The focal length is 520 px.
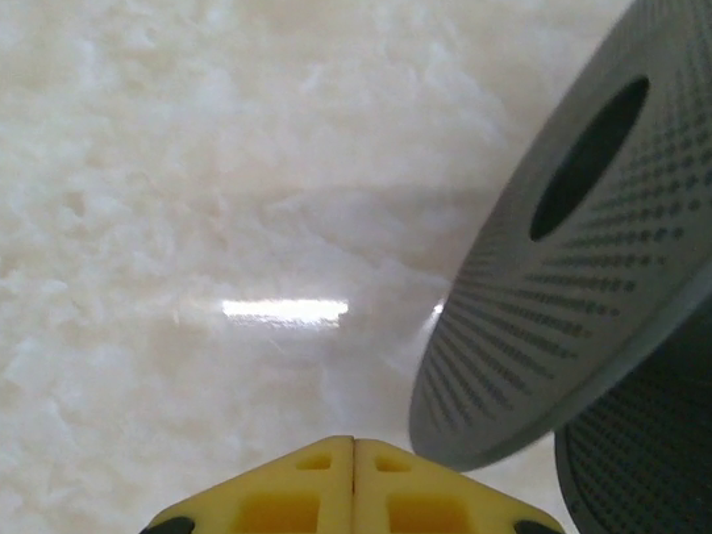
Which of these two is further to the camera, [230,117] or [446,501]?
[230,117]

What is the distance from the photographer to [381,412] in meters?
0.256

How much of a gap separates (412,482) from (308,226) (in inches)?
7.67

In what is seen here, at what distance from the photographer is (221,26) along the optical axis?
0.864 ft

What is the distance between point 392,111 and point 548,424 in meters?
0.192

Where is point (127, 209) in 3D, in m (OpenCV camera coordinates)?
(-0.117, -0.029, 0.262)

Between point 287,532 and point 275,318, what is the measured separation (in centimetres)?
18.8

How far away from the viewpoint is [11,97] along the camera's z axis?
0.265 metres

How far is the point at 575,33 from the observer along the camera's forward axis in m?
0.259

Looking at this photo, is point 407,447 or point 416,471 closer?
point 416,471

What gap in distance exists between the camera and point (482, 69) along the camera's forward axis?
0.259 metres

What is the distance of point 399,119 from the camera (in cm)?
26.0

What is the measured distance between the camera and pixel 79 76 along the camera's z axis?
265mm

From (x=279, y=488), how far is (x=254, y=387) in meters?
0.192

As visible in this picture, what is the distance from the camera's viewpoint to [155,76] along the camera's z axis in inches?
10.38

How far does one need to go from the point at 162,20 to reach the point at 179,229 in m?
0.108

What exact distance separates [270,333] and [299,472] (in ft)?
0.608

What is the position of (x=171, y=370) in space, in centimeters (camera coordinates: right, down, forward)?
(-9.3, 5.2, 25.9)

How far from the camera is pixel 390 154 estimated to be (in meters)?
0.259

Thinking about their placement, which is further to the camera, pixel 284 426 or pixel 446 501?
pixel 284 426

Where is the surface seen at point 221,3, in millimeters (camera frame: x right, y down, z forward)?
(-68, -134, 264)
